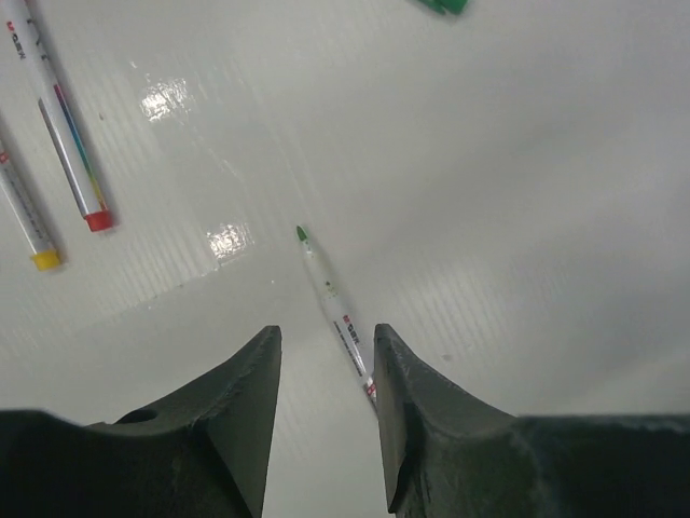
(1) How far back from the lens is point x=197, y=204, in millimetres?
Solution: 194 mm
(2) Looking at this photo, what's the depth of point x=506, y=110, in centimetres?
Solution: 19.4 cm
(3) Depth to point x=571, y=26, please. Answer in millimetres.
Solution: 190 mm
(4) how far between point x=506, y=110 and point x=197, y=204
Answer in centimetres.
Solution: 15.0 cm
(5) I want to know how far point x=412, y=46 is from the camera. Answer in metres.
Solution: 0.188 m
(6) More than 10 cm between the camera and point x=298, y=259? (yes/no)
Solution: yes
